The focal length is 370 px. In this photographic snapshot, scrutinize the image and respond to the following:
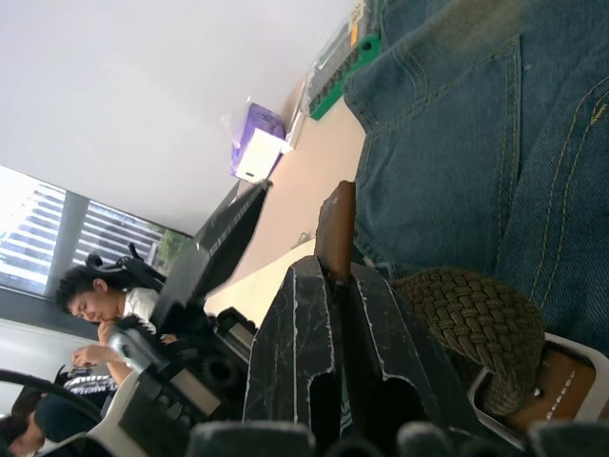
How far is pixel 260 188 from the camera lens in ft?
0.43

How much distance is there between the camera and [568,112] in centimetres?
18.4

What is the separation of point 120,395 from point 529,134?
234mm

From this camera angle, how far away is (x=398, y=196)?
27.9 centimetres

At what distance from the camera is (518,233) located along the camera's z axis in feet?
0.61

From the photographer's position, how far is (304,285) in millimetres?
76

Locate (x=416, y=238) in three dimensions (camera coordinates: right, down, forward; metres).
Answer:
(0.073, 0.006, 0.248)

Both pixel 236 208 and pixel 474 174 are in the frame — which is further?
pixel 474 174

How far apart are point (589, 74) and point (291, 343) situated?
208 mm

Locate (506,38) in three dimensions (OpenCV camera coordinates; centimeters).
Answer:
(12.8, -12.3, 23.5)

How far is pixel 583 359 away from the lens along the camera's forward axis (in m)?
0.14

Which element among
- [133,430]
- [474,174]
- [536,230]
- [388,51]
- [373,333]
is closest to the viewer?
[373,333]

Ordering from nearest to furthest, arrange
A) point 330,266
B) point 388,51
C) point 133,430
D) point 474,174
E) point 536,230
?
point 330,266, point 133,430, point 536,230, point 474,174, point 388,51

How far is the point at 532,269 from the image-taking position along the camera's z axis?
0.17m

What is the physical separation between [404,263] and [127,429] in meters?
0.18

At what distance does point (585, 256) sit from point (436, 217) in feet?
0.31

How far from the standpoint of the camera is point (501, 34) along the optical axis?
24.0 cm

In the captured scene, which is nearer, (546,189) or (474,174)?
(546,189)

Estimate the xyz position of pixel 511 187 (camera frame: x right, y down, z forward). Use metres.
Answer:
(0.110, -0.023, 0.199)

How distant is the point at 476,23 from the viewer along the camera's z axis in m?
0.27

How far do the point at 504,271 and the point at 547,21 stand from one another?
14.9cm

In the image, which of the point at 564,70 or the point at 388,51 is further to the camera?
the point at 388,51

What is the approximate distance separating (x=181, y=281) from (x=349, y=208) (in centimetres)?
8.2
